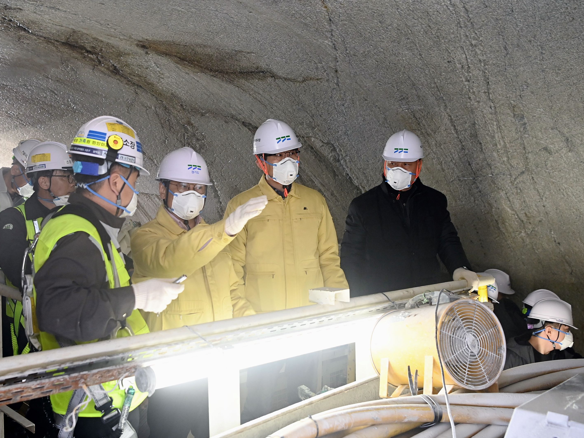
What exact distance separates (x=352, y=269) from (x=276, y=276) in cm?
58

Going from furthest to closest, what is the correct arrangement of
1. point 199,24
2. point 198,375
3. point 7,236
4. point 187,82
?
point 187,82, point 199,24, point 7,236, point 198,375

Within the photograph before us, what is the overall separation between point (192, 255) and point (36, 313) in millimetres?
737

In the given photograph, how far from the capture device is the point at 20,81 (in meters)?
6.06

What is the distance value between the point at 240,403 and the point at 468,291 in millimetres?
1349

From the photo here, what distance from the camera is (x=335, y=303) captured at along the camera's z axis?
2069mm

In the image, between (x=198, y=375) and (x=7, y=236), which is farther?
(x=7, y=236)

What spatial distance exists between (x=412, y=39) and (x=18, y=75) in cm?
442

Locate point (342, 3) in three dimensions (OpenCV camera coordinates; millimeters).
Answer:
(331, -1422, 3676)

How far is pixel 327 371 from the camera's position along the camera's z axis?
11.3 feet

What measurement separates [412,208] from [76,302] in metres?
2.55

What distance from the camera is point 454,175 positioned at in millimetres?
4399

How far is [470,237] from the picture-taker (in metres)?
4.61

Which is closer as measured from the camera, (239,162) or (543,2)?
(543,2)

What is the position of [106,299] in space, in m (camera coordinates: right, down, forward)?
(-0.61, 0.26, 1.74)

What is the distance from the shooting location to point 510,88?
366 centimetres

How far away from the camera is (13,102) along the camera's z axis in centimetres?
659

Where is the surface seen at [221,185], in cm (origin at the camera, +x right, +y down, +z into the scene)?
(-83, -39, 633)

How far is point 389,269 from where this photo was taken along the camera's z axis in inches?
148

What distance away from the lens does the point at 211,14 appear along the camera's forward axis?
167 inches

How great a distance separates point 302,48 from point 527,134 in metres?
1.79

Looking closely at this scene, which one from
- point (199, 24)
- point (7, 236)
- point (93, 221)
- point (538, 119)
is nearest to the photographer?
point (93, 221)
